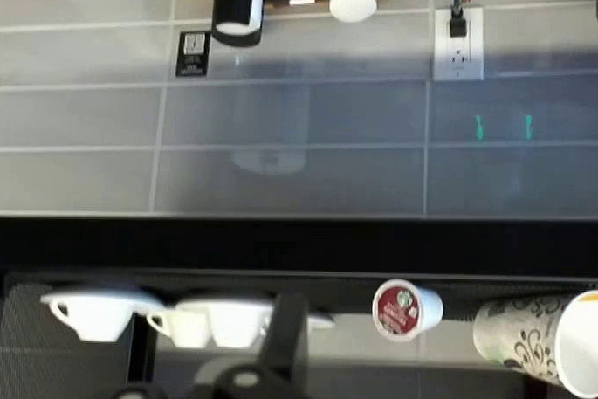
Query: Viewed from the camera, which direction does the cup move if it trades places with the coffee pod: left or right?
Result: Left
Query: If the robot kept only the left half of the image, would the cup still be visible?
Result: No
Query: If the coffee pod were pushed to the left in the image, would it end up nearer the photo's centre?
Result: Yes
